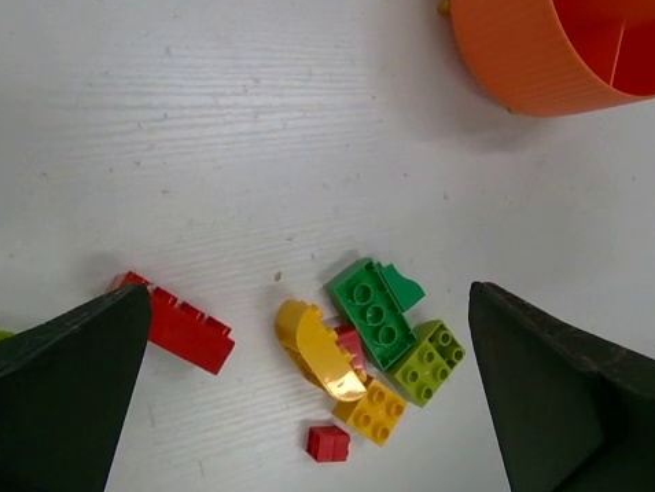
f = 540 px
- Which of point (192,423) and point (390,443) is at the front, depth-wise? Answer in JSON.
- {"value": "point (192,423)"}
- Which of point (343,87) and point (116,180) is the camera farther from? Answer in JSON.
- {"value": "point (343,87)"}
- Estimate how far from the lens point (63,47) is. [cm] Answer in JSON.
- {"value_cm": 25.6}
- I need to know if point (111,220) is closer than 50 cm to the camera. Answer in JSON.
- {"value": true}
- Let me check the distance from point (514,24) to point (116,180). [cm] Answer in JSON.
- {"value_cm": 22.8}
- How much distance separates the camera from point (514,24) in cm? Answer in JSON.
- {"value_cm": 29.1}
